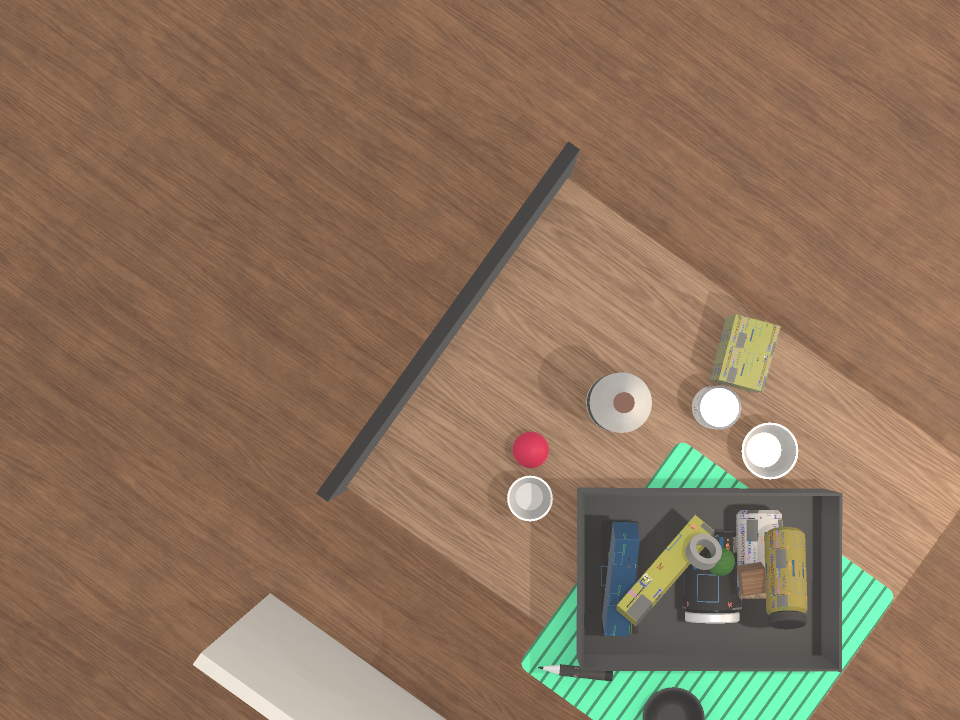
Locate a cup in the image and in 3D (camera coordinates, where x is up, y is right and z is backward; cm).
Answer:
(530, 498), at (-21.3, 7.8, -427.3)

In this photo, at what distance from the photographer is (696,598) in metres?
4.189

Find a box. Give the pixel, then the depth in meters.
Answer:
[620,576], 4.123 meters

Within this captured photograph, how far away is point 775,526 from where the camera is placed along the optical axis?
4.161m

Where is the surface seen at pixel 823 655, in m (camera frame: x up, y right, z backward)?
(-0.451, 0.524, -4.242)

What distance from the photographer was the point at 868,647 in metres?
5.064

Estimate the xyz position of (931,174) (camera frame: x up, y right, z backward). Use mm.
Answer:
(339, 825, -5076)

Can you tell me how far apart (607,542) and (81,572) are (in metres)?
1.247

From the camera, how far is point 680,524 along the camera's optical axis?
4.272 m

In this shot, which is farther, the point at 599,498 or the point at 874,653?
the point at 874,653

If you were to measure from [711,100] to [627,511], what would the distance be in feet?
3.580

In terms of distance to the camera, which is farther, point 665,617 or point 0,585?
point 0,585

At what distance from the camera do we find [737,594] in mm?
4199

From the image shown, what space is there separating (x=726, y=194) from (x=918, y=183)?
351 millimetres

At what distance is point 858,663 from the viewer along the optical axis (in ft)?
16.612

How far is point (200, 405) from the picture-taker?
5.076 m

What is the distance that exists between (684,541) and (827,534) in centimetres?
23.1

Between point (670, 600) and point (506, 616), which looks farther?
point (506, 616)

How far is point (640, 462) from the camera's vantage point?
168.40 inches
